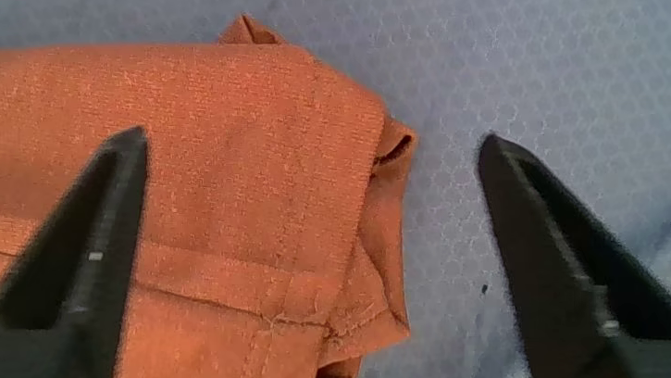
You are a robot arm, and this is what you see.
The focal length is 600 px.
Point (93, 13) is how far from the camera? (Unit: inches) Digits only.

8.4

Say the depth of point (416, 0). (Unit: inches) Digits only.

8.7

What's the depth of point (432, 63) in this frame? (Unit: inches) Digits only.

8.8

